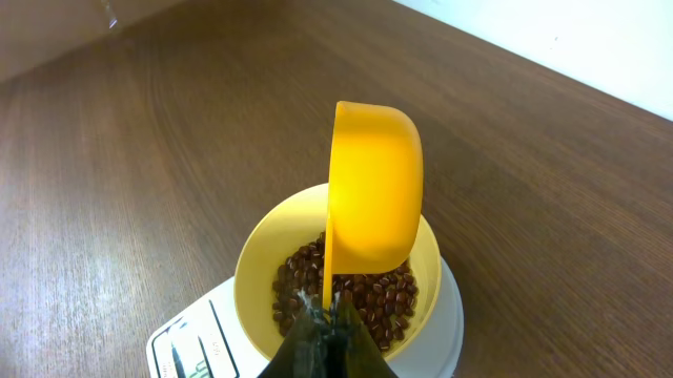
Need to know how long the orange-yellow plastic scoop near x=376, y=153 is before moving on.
54 mm.
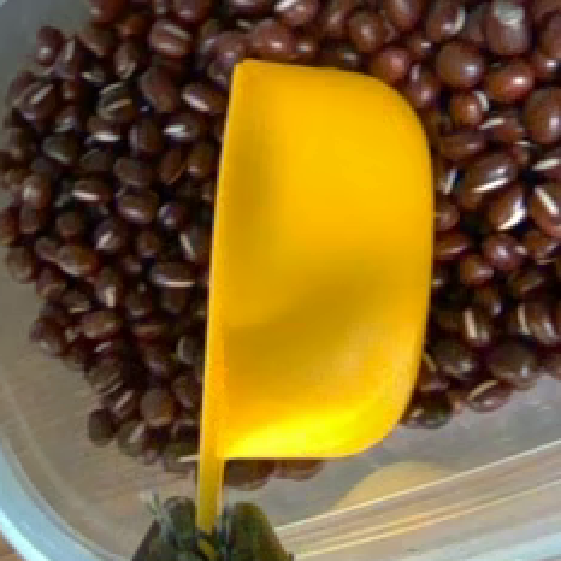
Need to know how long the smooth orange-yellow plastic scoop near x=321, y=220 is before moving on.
54 mm.
